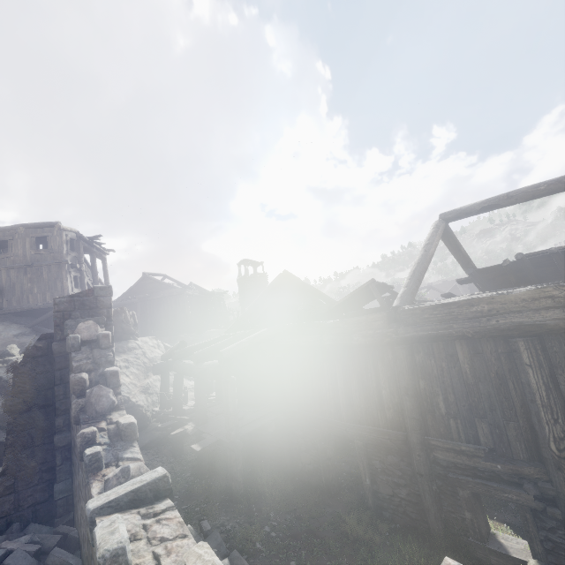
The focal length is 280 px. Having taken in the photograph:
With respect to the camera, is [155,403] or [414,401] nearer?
[414,401]

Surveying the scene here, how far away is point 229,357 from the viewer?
29.4 feet

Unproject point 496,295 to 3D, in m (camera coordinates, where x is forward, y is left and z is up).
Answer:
(5.45, -4.13, -0.25)

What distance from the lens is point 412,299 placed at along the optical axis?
7.70m

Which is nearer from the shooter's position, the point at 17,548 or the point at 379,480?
the point at 17,548

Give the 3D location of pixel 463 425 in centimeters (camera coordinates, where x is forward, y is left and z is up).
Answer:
(584, -375, -297)

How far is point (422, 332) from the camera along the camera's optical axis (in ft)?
21.1

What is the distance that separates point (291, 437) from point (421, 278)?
683 cm

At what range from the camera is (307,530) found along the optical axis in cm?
694

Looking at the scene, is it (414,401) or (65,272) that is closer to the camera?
(414,401)

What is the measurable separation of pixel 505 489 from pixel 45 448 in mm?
9926

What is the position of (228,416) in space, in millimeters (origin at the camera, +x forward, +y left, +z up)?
(8641, 1661, -4091)

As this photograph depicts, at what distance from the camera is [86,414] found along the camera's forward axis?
5.08m

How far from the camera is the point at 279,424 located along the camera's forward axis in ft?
32.0

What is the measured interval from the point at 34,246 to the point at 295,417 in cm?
2114

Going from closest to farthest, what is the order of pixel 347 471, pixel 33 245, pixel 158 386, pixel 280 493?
pixel 280 493 → pixel 347 471 → pixel 158 386 → pixel 33 245

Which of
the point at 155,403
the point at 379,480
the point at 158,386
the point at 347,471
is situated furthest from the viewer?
the point at 158,386

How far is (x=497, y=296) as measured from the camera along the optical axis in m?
5.44

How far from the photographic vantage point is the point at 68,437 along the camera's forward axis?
677cm

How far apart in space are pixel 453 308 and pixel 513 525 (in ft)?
17.6

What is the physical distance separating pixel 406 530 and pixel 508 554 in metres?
2.04

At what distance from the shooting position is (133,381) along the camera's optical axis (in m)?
14.6

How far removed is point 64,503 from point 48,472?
812mm
